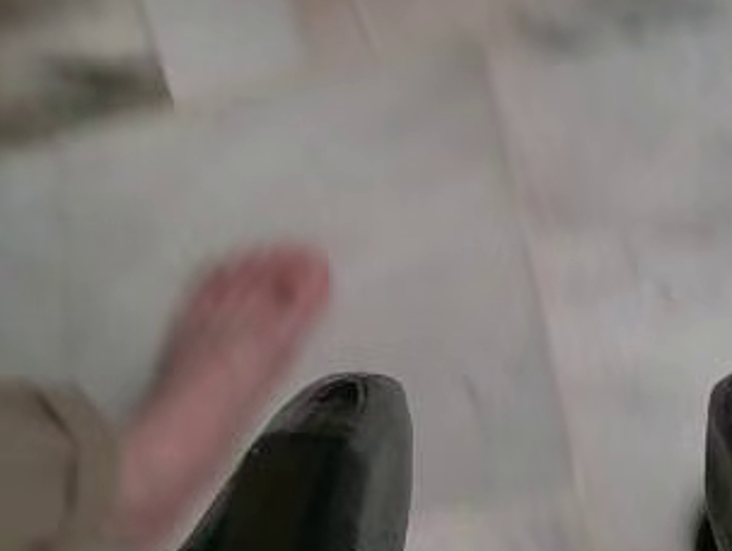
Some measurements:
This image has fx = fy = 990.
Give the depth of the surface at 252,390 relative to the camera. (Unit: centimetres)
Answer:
About 69.4 cm
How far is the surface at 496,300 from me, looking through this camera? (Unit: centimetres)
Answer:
About 65.3 cm
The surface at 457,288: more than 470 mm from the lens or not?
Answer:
Yep
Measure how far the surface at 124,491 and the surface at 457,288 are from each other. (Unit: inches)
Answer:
About 10.2 in
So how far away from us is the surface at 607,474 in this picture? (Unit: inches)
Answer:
About 23.9 in
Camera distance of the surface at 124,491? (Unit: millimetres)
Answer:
About 666 mm
